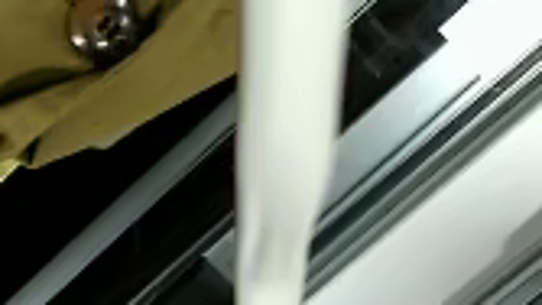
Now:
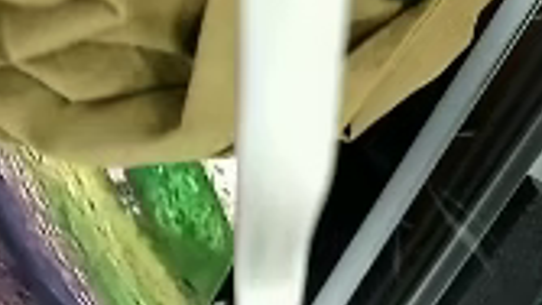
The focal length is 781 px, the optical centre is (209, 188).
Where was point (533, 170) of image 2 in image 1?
[202, 258]
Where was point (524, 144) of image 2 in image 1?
[199, 233]
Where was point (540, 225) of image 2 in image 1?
out of view
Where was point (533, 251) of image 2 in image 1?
out of view
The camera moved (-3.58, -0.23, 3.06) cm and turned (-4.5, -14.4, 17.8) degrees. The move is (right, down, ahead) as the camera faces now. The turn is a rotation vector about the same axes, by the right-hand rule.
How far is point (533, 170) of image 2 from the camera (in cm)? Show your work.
Match in image 1: (202, 258)
Lens distortion: small
Corrected for the turn = (202, 258) rotated by (4.5, 14.4, -17.8) degrees = (412, 166)
Disparity in x = 412 - 533 = -121 px
Pixels from centre = 412 - 209 = 203 px
Depth = (focal length * move right - pixels from centre * move ahead) / disparity = (781 * (-3.58) - 203 * 3.06) / (-121) = (-2795.98 - 621.18) / (-121) = -3417.16 / (-121) = 28.2 cm
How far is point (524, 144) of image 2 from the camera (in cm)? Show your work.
Match in image 1: (199, 233)
Lens distortion: small
Corrected for the turn = (199, 233) rotated by (4.5, 14.4, -17.8) degrees = (401, 143)
Disparity in x = 401 - 524 = -123 px
Pixels from centre = 401 - 209 = 192 px
Depth = (focal length * move right - pixels from centre * move ahead) / disparity = (781 * (-3.58) - 192 * 3.06) / (-123) = (-2795.98 - 587.52) / (-123) = -3383.5 / (-123) = 27.5 cm
